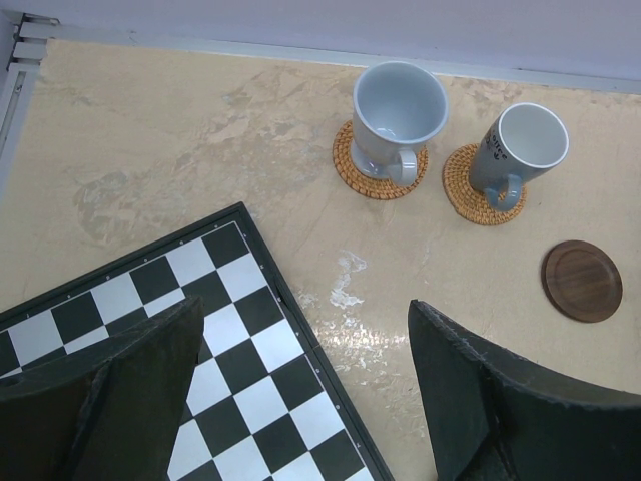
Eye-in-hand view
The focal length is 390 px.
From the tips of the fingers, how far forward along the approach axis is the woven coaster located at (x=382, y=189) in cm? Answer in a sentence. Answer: The along-axis distance from the fingertips to the woven coaster located at (x=382, y=189) works out to 24.5 centimeters.
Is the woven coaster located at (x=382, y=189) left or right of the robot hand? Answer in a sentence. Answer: Horizontally, the woven coaster located at (x=382, y=189) is offset from the gripper to the right.
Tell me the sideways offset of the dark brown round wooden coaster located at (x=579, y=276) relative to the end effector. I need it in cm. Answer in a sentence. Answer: Centering the tool tip on the dark brown round wooden coaster located at (x=579, y=276) calls for a sideways translation of 28.1 centimeters right.
